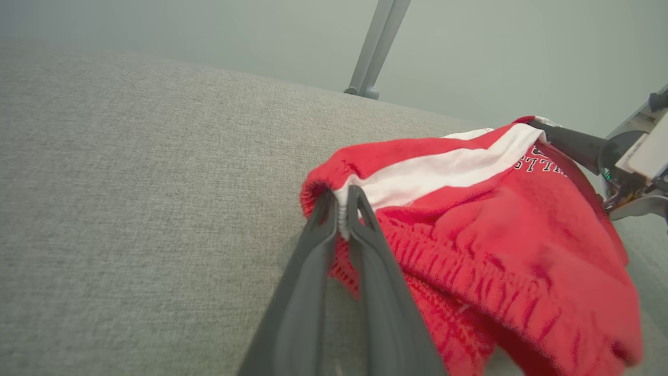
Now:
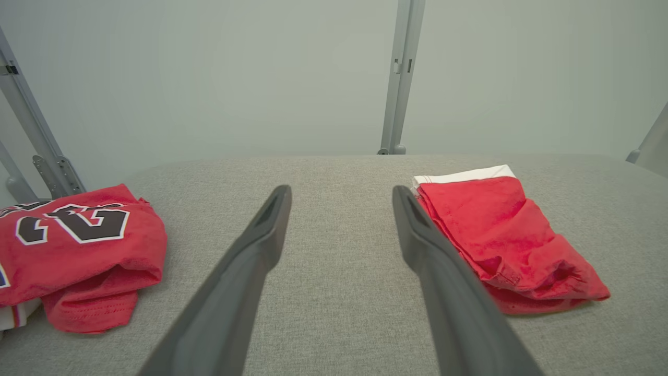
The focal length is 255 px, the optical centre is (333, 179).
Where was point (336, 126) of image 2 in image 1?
[295, 39]
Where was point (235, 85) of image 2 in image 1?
out of view
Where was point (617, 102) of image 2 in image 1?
[602, 95]
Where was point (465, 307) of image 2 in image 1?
on the gripper
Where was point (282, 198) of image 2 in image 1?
moved
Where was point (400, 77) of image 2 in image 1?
out of view
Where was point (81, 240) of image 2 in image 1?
out of view
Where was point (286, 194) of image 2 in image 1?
moved
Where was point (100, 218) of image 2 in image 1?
out of view
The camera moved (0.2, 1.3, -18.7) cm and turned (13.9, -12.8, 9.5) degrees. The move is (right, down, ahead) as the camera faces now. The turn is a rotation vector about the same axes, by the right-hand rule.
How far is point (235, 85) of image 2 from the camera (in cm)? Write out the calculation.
Same point in image 1: out of view, so can't triangulate
Estimated depth ≈ 67.5 cm
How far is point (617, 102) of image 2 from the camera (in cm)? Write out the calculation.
Same point in image 1: (602, 95)
Lens distortion: too large to triangulate
Estimated depth ≈ 79.0 cm
